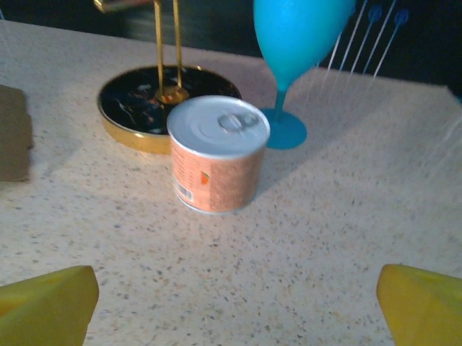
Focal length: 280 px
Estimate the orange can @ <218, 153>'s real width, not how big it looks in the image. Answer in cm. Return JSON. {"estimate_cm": 6.8}
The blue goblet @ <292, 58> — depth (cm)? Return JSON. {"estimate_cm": 23.4}
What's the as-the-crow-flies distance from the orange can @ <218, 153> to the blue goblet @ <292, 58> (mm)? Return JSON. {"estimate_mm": 113}
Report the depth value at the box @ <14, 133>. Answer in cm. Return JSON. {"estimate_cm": 26.7}
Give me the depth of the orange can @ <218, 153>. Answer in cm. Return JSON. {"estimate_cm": 18.7}
